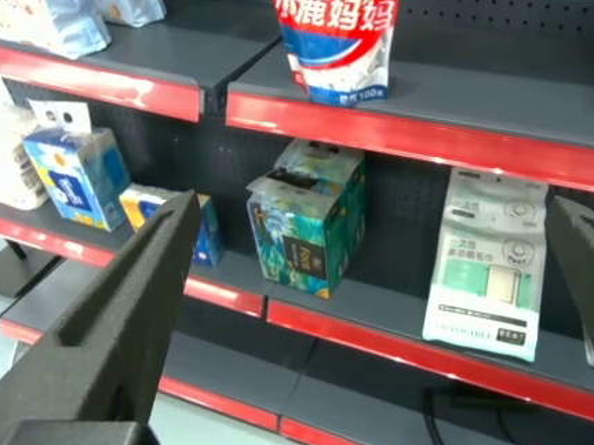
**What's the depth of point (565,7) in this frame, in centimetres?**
Looking through the camera, point (565,7) is about 57.2 centimetres away.

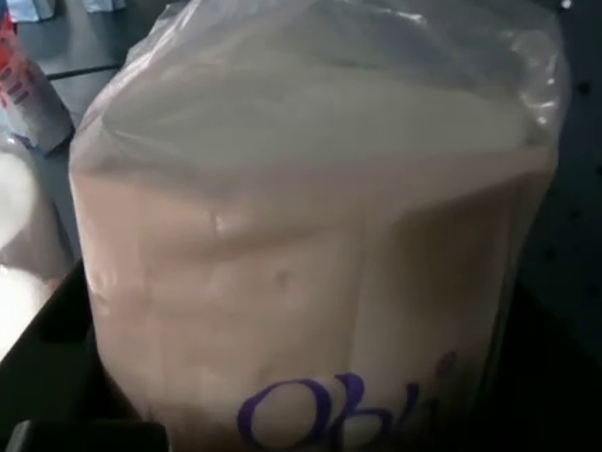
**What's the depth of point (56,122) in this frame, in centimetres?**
Looking through the camera, point (56,122) is about 48.3 centimetres away.

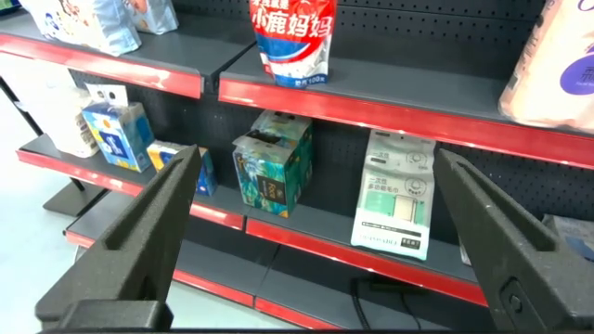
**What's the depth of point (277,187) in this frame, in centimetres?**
Looking through the camera, point (277,187) is about 70.1 centimetres away.

